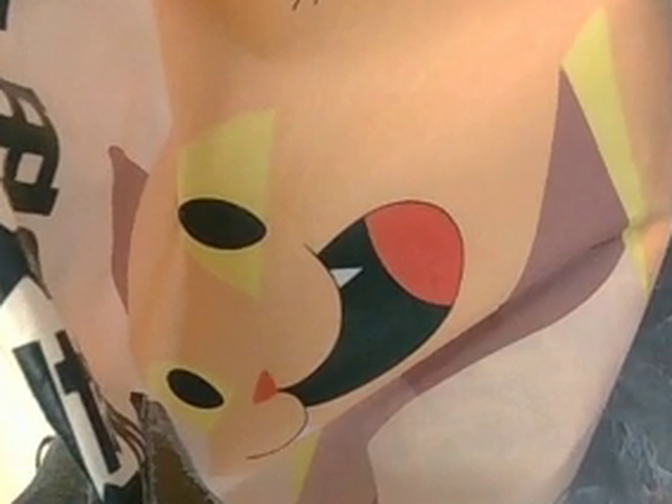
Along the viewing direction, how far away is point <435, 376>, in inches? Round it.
roughly 6 inches
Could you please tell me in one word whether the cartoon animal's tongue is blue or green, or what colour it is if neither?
Red
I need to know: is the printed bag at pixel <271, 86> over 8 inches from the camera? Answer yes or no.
no
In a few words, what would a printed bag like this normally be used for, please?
Holding or carrying items
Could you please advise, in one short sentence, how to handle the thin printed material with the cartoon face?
Grip a loose fold or edge gently and lift slowly so that it doesn't tear.
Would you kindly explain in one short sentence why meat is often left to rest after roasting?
Resting lets the juices settle back through the meat, so it stays moist when sliced.
